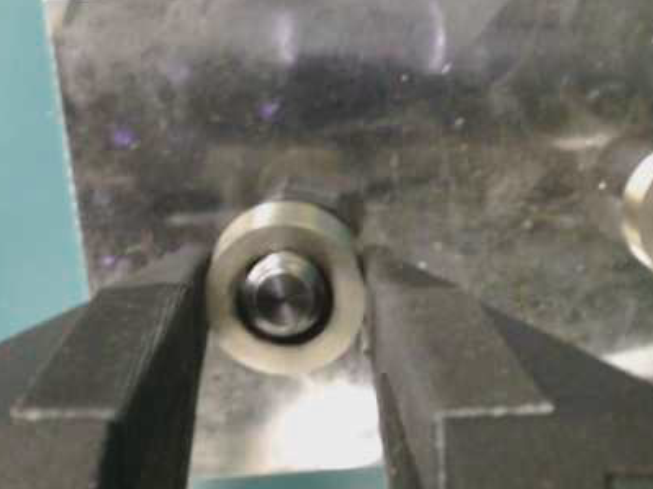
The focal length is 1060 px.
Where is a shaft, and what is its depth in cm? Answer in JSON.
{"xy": [280, 295], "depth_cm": 15.3}
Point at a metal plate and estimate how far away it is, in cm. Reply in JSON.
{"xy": [429, 80], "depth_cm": 20.0}
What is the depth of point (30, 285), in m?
0.24
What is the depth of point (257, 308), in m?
0.15
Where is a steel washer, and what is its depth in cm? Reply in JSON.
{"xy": [283, 334], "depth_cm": 16.0}
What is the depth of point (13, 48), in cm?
22.8
